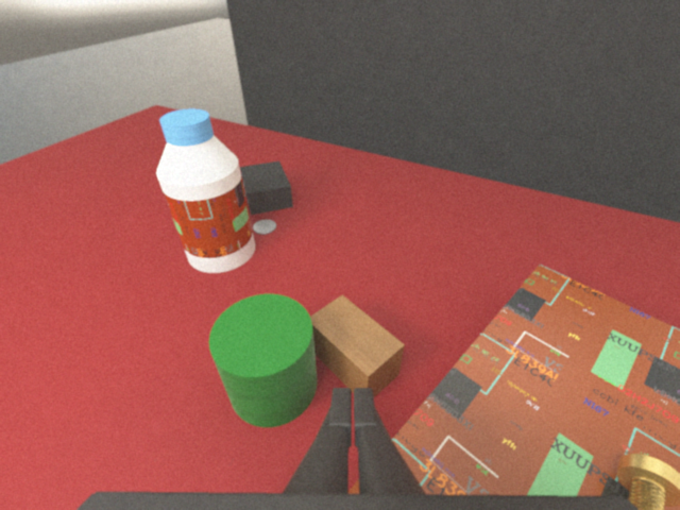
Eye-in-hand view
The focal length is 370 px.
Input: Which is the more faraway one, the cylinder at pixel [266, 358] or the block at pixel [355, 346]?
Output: The block.
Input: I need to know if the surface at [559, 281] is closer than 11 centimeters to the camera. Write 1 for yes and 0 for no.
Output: 0
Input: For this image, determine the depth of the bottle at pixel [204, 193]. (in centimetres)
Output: 24.3 centimeters.
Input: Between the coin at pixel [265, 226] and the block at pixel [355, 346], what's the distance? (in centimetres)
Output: 16.8 centimeters.
